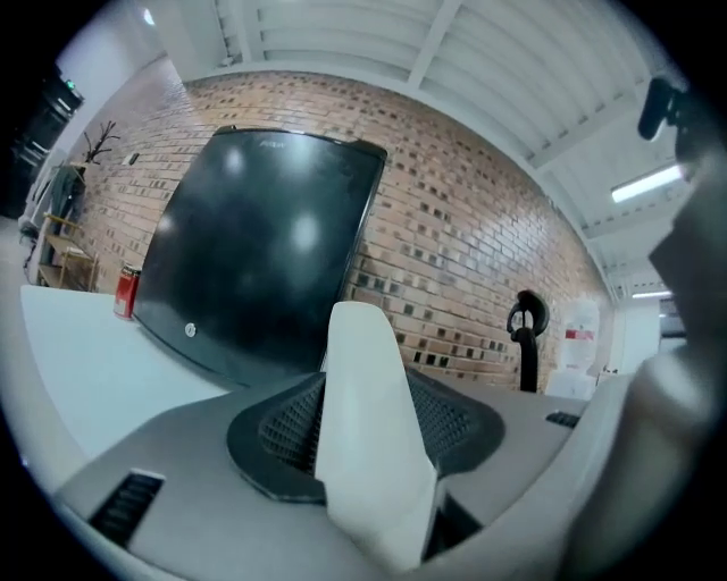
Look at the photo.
pixel (372,434) vs pixel (257,242) closest: Pixel (372,434)
range to pixel (277,303): 22.0 centimetres
pixel (465,360) behind pixel (300,154) (depth): 47.6 centimetres
range to pixel (327,179): 24.7 centimetres
depth to pixel (378,350): 11.2 centimetres
